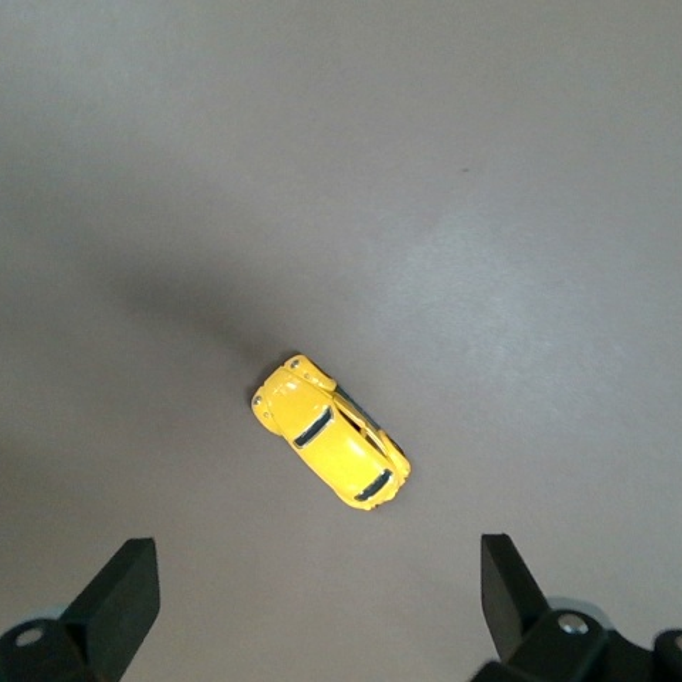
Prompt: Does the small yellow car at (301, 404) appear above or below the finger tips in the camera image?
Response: above

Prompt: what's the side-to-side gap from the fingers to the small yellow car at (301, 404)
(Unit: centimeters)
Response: left: 1.8 centimeters

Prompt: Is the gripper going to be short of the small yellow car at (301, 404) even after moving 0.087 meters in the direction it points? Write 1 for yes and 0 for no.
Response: 1

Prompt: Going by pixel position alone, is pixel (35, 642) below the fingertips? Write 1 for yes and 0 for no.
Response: 1

